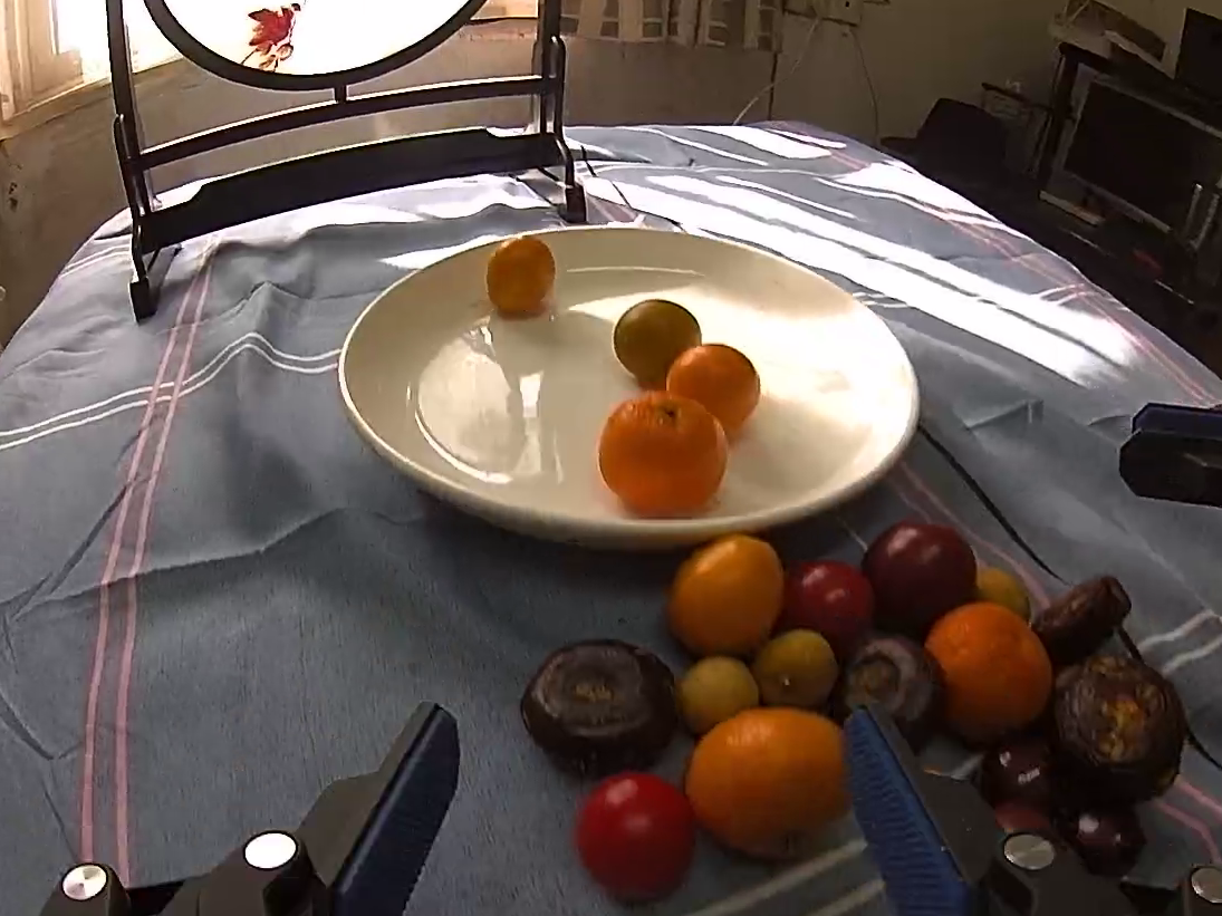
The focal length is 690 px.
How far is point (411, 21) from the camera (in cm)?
39.1
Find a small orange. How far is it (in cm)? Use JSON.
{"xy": [520, 275], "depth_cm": 33.6}
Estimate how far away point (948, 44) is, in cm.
117.6
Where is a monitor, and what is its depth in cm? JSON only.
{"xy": [1148, 157], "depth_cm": 106.4}
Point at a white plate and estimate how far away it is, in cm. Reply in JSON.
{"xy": [434, 436], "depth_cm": 27.0}
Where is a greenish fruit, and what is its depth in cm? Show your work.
Pixel: (657, 338)
Edge pixels: (627, 371), (679, 304)
Span in pixels = sqrt((679 - 627)^2 + (371 - 304)^2) = 85 px
Physical span ≈ 3.9 cm
Distance = focal length * physical span / span in pixels = 690 * 3.9 / 85 = 31.7 cm
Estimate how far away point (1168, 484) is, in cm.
14.6
